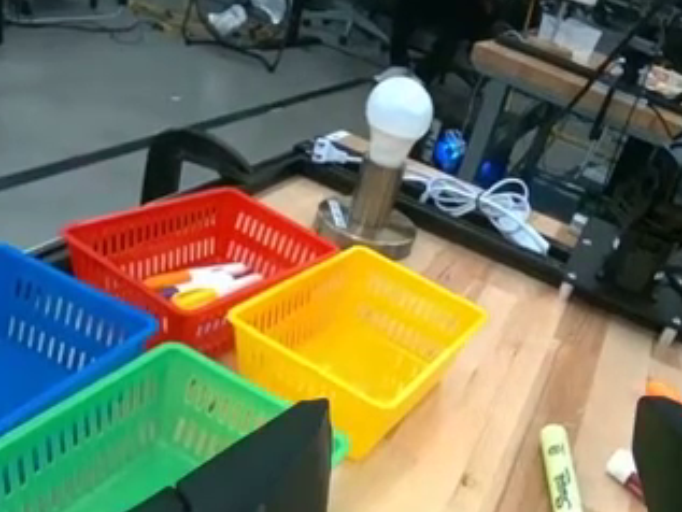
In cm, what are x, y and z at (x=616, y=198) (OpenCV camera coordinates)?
(27.3, -5.7, 66.9)

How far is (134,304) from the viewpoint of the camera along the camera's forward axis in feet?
1.374

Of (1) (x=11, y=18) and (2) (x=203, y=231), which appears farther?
(1) (x=11, y=18)

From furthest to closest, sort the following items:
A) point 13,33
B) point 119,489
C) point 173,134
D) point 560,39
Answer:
point 13,33 > point 560,39 > point 173,134 > point 119,489

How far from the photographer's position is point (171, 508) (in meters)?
0.070

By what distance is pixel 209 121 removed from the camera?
344.5cm

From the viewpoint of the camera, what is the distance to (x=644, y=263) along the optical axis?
645mm

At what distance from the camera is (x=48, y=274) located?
0.401 meters

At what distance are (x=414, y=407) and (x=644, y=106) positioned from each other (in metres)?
1.658

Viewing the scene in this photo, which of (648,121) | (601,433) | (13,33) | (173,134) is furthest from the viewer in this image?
(13,33)

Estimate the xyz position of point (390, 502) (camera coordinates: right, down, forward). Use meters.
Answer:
(0.028, 0.139, 0.383)

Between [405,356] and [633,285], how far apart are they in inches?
11.23

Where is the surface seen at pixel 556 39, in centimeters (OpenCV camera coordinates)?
(66.4, -66.4, 213.3)

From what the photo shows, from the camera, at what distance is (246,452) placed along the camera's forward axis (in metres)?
0.083

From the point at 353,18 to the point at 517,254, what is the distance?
4.675 meters

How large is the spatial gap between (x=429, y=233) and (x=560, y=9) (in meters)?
1.658

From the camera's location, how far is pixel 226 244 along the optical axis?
1.850ft

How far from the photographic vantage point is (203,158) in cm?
67.9

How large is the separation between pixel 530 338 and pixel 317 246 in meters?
0.202

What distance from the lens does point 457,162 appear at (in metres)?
2.360

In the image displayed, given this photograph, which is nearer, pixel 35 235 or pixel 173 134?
pixel 173 134

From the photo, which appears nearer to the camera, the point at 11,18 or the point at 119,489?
the point at 119,489

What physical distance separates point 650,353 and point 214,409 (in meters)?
0.422
